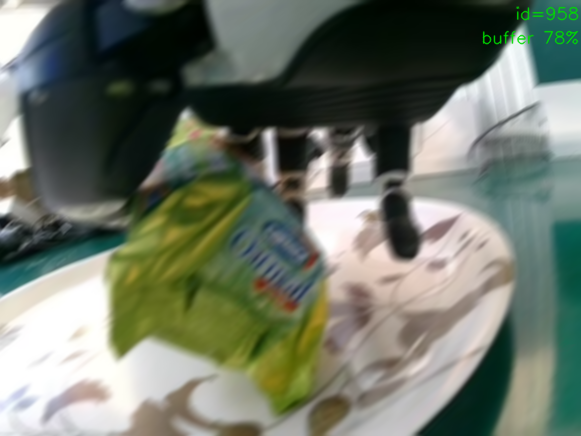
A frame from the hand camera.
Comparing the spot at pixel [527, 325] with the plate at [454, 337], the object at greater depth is the spot at pixel [527, 325].
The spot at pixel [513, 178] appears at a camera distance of 33.1 cm.
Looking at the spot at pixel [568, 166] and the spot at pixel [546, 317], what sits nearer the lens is the spot at pixel [546, 317].
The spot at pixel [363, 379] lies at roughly 7.6 cm from the camera.
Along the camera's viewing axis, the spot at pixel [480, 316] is 7.0 cm out.
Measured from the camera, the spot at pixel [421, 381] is 5.7 cm away.
